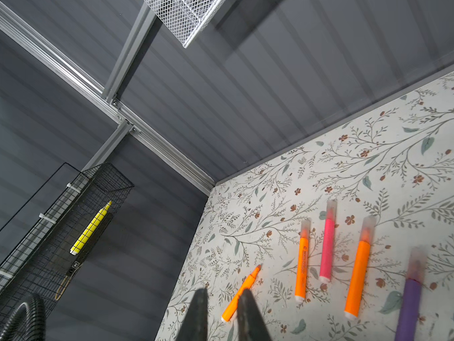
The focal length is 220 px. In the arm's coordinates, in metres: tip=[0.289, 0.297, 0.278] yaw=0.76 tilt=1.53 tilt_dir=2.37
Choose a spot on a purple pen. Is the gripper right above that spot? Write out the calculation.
Purple pen: at (408, 317)
Going straight down, the gripper lands at: (222, 302)
Gap right in the picture ≈ 0.032 m
Gap up in the picture ≈ 0.077 m (as if seen from straight overhead; perspective puts the point's pixel below the landing spot)
Picture right, in the arm's axes = (cos(yaw), sin(yaw)) = (cos(0.76), sin(0.76)) = (0.725, 0.689)
Picture up, in the arm's axes = (-sin(yaw), cos(yaw)) = (-0.689, 0.725)
Move = gap right * picture right + gap up * picture up = 0.032 * (0.725, 0.689) + 0.077 * (-0.689, 0.725) = (-0.030, 0.078) m
New position = tip + move = (0.289, 0.297) + (-0.030, 0.078) = (0.259, 0.375) m
Length of the move = sqrt((-0.030)^2 + 0.078^2) = 0.084 m
Lined up (within 0.02 m)? 0.084 >= 0.02, so no
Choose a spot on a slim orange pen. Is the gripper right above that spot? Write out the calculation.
Slim orange pen: at (303, 246)
Going straight down, the gripper lands at: (222, 302)
Gap right in the picture ≈ -0.047 m (as if seen from straight overhead; perspective puts the point's pixel right of the landing spot)
Gap up in the picture ≈ 0.221 m
Picture right, in the arm's axes = (cos(yaw), sin(yaw)) = (cos(0.76), sin(0.76)) = (0.725, 0.689)
Picture up, in the arm's axes = (-sin(yaw), cos(yaw)) = (-0.689, 0.725)
Move = gap right * picture right + gap up * picture up = -0.047 * (0.725, 0.689) + 0.221 * (-0.689, 0.725) = (-0.186, 0.128) m
New position = tip + move = (0.289, 0.297) + (-0.186, 0.128) = (0.103, 0.425) m
Length of the move = sqrt((-0.186)^2 + 0.128^2) = 0.226 m
Lined up (within 0.02 m)? 0.226 >= 0.02, so no
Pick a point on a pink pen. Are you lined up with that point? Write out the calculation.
Pink pen: at (330, 218)
Going straight down, the gripper lands at: (222, 302)
Gap right in the picture ≈ 0.016 m
Gap up in the picture ≈ 0.237 m
Picture right, in the arm's axes = (cos(yaw), sin(yaw)) = (cos(0.76), sin(0.76)) = (0.725, 0.689)
Picture up, in the arm's axes = (-sin(yaw), cos(yaw)) = (-0.689, 0.725)
Move = gap right * picture right + gap up * picture up = 0.016 * (0.725, 0.689) + 0.237 * (-0.689, 0.725) = (-0.152, 0.183) m
New position = tip + move = (0.289, 0.297) + (-0.152, 0.183) = (0.137, 0.480) m
Length of the move = sqrt((-0.152)^2 + 0.183^2) = 0.238 m
Lined up (within 0.02 m)? 0.238 >= 0.02, so no
